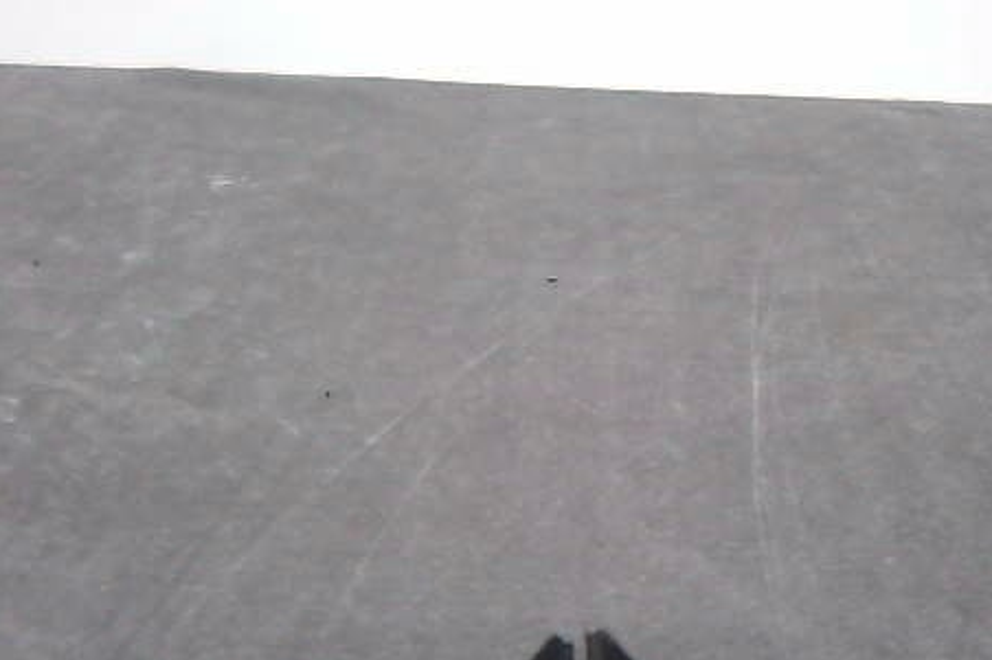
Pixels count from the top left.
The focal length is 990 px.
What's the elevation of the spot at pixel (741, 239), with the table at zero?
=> 0.0 centimetres
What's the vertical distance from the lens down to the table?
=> 20.6 centimetres
